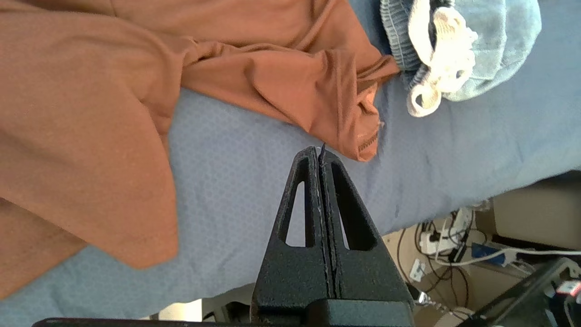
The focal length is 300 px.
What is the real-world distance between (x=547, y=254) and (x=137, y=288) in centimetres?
155.7

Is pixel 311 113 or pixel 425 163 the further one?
pixel 425 163

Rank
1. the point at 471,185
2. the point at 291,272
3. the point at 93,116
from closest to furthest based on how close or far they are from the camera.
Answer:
the point at 291,272, the point at 93,116, the point at 471,185

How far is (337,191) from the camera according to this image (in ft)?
0.345

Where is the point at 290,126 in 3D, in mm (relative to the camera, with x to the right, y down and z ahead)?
(0, -46, 336)

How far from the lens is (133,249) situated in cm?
22.6

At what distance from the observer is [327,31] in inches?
13.23

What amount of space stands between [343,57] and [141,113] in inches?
7.82

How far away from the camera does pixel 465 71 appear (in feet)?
1.210

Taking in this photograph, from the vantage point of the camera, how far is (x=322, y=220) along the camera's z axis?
0.290 ft

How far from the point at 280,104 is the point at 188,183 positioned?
12.2 centimetres

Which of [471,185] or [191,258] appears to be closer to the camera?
[191,258]

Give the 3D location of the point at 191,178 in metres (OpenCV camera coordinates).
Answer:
(-0.096, 0.011, 0.288)

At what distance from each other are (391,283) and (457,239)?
1536 mm

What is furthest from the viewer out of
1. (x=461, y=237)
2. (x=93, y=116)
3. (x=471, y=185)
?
(x=461, y=237)

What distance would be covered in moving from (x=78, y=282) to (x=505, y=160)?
67.9 cm

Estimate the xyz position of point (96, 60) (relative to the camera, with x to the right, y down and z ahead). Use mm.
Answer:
(-143, -79, 217)

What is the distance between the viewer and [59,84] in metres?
0.213

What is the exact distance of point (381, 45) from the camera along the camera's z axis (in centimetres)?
39.1

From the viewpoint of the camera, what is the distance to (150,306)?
0.290 metres

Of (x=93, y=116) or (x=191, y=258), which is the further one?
(x=191, y=258)

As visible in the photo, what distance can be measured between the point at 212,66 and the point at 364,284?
0.250m

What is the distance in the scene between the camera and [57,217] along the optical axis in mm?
203
